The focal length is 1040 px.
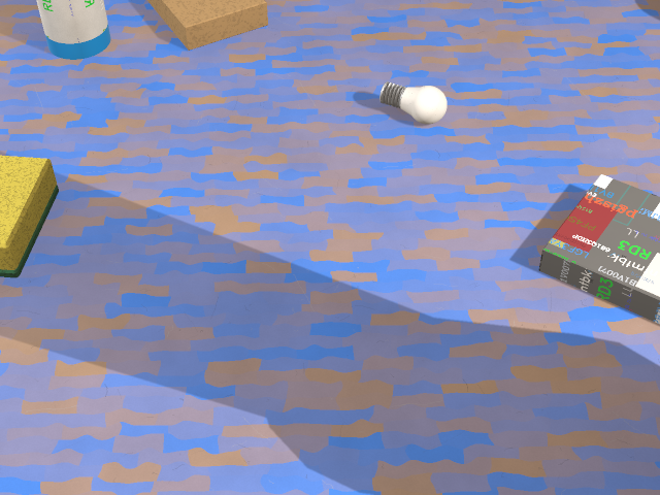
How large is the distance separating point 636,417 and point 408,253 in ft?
0.574

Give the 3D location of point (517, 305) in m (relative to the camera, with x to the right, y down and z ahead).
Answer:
(0.114, 0.035, 0.629)

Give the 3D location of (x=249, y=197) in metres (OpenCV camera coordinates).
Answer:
(-0.055, -0.034, 0.703)

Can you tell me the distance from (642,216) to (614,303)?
65mm

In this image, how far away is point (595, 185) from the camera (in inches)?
26.58

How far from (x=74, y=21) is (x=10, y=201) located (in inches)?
7.93

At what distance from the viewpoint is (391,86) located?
0.753m

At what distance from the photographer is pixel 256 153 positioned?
2.417 ft

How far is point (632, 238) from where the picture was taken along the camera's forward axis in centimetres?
63.9

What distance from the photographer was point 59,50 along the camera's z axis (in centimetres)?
82.0

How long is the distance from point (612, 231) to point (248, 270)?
22.8cm

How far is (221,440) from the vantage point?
56.3cm

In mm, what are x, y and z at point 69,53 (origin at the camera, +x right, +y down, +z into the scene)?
(-206, -154, 819)

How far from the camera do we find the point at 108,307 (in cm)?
63.4

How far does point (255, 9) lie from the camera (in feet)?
2.744

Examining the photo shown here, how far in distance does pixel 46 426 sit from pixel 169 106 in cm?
29.2

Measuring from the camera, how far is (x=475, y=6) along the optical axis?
2.845 ft
